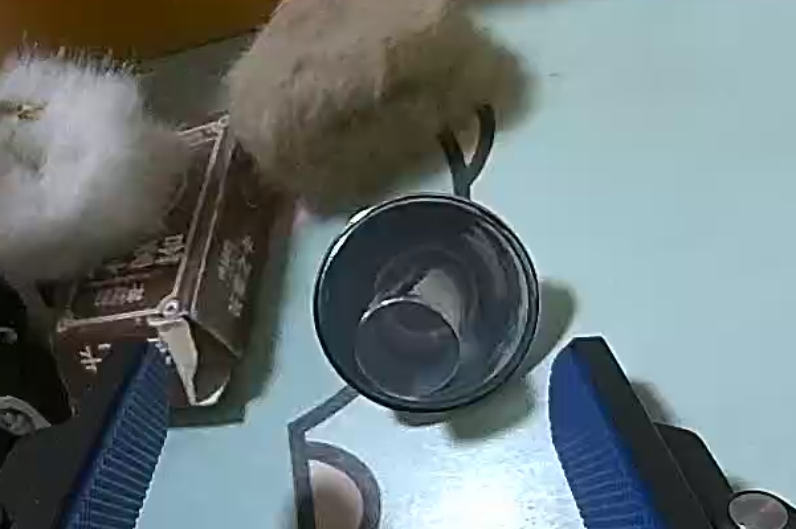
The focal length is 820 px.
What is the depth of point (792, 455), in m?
0.091
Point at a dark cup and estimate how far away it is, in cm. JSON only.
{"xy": [424, 307], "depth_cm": 12.7}
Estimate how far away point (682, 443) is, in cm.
8.5
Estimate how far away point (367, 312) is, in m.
0.128
